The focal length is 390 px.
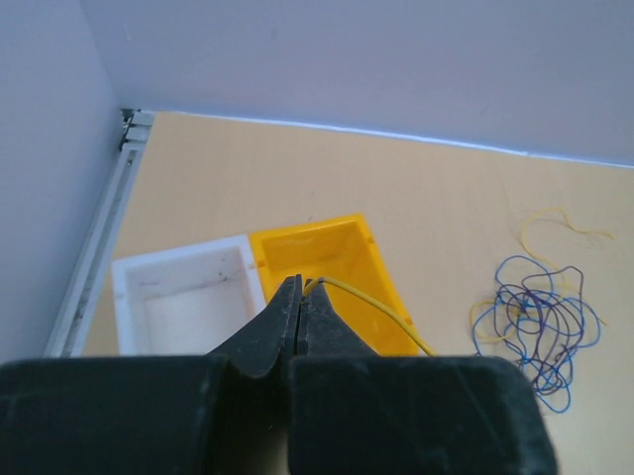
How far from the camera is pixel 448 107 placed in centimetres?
54.2

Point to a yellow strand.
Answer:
[374,304]

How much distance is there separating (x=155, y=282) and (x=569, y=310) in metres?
0.476

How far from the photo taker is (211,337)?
38.8 centimetres

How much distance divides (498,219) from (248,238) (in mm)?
352

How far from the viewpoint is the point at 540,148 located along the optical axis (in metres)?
0.608

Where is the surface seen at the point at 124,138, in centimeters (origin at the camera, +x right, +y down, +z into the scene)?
(-26.6, -14.3, 52.4)

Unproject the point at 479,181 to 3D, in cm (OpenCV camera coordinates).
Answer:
(23.2, -8.9, 55.8)

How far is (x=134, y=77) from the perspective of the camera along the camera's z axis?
0.502 meters

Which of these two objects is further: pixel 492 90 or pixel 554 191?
pixel 554 191

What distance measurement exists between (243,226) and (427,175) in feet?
0.883

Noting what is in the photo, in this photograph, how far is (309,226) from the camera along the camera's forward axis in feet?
1.250

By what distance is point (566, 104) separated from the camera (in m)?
0.534

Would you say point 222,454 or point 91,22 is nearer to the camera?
point 222,454

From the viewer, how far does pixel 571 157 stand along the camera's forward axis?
61.8 centimetres

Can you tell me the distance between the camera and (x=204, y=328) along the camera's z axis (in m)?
0.392

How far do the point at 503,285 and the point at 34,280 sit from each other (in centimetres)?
50.9

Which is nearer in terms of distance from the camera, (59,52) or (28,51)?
(28,51)
